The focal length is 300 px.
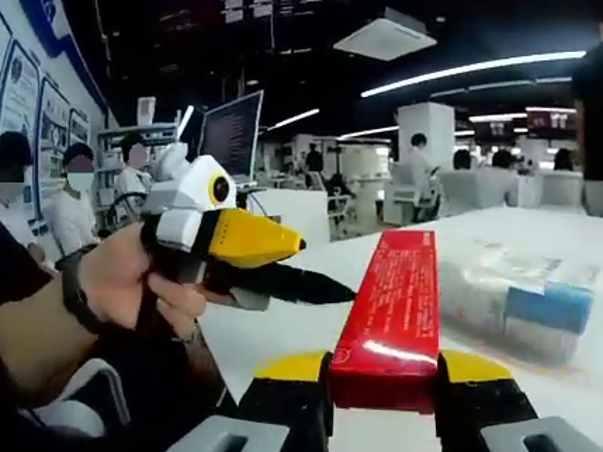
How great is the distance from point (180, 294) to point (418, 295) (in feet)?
0.54

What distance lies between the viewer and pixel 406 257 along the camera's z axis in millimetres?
169

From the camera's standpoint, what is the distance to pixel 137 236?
0.642 ft

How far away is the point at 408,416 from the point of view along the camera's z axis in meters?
0.17

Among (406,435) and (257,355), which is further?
(257,355)

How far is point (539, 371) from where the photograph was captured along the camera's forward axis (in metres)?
0.17

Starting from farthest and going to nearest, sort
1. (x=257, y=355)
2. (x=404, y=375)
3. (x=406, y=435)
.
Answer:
(x=257, y=355) → (x=406, y=435) → (x=404, y=375)

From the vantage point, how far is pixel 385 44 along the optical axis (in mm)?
2952

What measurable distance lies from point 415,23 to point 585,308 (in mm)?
3524

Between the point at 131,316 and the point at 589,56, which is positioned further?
the point at 589,56

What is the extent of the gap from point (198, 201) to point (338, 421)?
0.630 ft

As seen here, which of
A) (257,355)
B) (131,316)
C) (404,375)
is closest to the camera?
(404,375)

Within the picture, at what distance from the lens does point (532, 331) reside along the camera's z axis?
192 millimetres

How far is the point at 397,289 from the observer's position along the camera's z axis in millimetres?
138

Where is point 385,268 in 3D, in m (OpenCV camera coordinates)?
(0.047, 0.024, 0.160)

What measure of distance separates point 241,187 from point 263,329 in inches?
17.96

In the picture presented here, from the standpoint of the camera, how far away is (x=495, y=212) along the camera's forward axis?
0.88 meters

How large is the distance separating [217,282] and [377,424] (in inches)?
6.41

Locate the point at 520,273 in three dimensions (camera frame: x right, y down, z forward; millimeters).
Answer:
(217, 50, 236)

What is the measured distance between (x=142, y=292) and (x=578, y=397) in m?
0.34

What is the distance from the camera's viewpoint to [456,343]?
0.24 m

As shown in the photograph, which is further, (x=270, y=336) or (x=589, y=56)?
(x=589, y=56)

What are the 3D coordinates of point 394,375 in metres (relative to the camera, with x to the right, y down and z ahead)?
(0.029, 0.051, 0.088)
